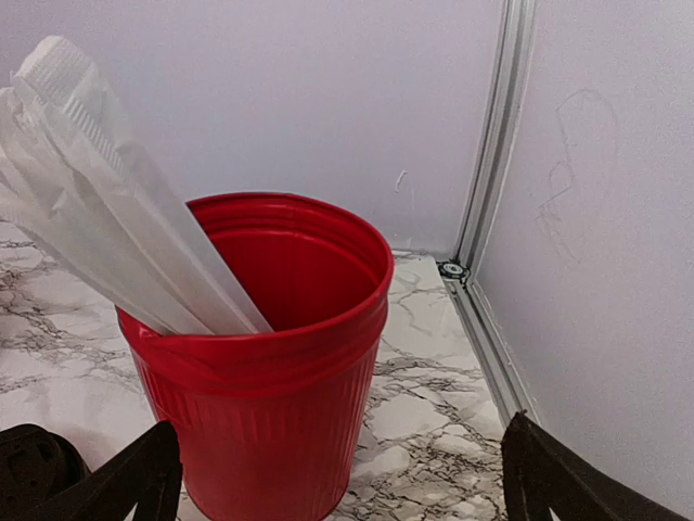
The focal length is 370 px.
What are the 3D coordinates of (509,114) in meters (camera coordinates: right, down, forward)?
(0.209, -0.174, 0.403)

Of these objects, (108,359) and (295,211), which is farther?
(108,359)

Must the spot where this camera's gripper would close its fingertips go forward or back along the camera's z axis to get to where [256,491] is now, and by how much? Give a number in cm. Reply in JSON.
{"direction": "forward", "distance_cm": 3.7}

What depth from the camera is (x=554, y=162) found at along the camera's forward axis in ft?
1.063

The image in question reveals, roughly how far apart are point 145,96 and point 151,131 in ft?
0.160

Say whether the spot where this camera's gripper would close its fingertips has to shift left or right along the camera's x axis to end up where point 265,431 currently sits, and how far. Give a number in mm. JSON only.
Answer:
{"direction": "left", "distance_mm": 24}

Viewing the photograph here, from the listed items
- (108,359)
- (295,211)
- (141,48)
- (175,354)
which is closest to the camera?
(175,354)

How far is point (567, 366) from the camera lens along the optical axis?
27.8 cm

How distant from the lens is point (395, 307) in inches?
14.60

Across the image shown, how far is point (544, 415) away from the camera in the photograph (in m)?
0.294

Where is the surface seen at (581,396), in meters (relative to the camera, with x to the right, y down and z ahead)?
(0.201, 0.115, 0.250)

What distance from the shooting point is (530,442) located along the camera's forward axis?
0.257 ft

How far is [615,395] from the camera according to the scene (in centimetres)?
21.1

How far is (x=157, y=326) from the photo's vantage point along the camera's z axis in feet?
0.289

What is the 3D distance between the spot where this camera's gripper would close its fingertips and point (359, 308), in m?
0.039

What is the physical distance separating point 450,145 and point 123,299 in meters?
0.446

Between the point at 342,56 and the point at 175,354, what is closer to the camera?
the point at 175,354

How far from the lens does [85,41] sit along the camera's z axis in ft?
1.196

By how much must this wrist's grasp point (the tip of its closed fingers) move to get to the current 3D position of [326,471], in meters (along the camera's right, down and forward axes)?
(-0.006, 0.042, 0.052)

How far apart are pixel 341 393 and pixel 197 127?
16.42 inches

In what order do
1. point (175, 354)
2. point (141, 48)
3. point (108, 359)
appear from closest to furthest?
point (175, 354) → point (108, 359) → point (141, 48)

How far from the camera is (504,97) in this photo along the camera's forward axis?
39.8 centimetres

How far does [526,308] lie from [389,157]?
0.800ft

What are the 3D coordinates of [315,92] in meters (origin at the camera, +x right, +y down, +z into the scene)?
(-0.028, -0.196, 0.417)

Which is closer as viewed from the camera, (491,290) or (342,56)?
(342,56)

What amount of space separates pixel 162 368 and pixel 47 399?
0.216 metres

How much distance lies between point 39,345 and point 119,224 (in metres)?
0.309
